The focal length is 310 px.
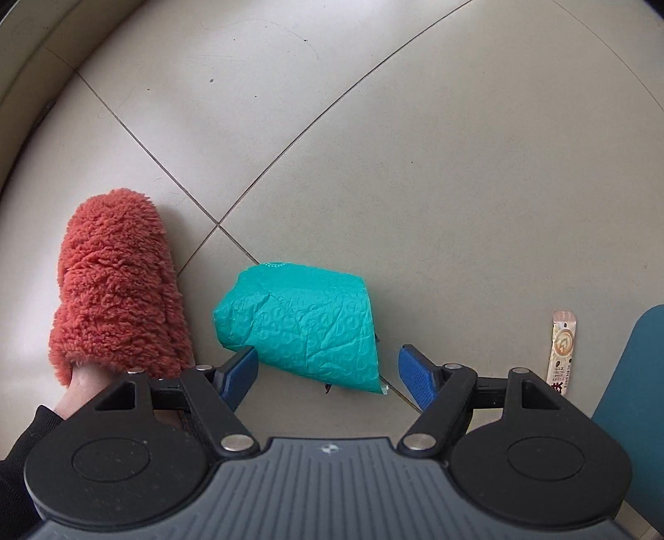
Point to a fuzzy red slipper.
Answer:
(113, 286)

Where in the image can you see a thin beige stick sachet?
(561, 354)

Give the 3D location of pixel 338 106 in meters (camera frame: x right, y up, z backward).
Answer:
(0.007, 0.151, -0.231)

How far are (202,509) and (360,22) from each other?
0.353m

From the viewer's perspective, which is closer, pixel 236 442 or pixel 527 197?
pixel 236 442

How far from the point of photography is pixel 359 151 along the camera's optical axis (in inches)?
9.18

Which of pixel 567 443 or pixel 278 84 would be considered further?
pixel 278 84

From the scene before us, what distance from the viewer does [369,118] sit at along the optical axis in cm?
23.1

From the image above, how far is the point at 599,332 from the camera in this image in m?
0.211

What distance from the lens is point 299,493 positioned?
0.157ft

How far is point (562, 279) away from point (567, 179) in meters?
0.094

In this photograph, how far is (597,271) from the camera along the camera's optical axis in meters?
0.211

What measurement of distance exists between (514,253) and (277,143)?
0.212 metres

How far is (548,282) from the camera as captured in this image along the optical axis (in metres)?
0.218

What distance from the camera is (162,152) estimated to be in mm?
233

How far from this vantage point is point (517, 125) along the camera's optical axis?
0.220 m

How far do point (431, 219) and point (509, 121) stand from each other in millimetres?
129

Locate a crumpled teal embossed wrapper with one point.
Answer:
[302, 324]

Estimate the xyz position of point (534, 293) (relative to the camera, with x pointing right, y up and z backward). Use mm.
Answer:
(167, -4, -219)
